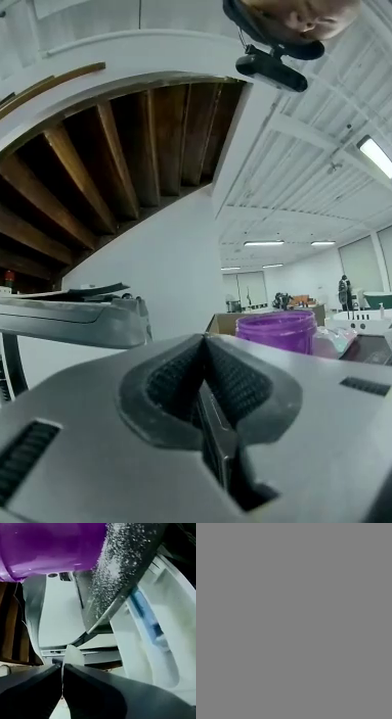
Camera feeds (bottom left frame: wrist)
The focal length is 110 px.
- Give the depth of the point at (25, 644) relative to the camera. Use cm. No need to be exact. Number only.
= 130
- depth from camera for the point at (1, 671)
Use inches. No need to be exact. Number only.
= 6
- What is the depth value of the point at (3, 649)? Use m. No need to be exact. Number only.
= 0.97
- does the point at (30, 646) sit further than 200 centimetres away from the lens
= no
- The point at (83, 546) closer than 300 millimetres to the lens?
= yes
